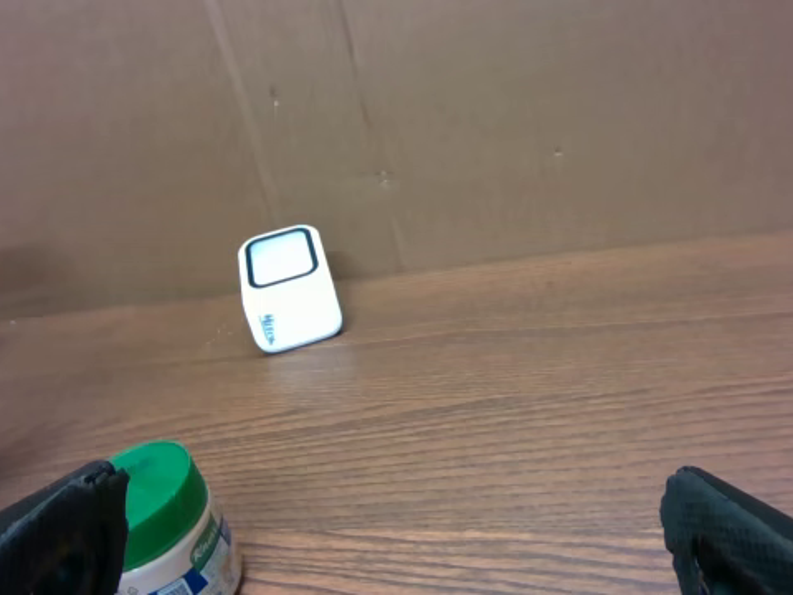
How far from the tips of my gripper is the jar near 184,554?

Approx. 21.2 centimetres

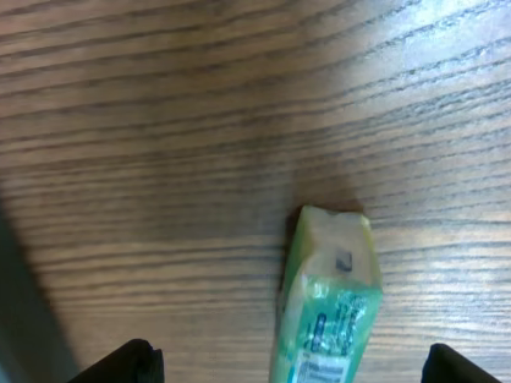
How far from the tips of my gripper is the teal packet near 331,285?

Approx. 2.8 centimetres

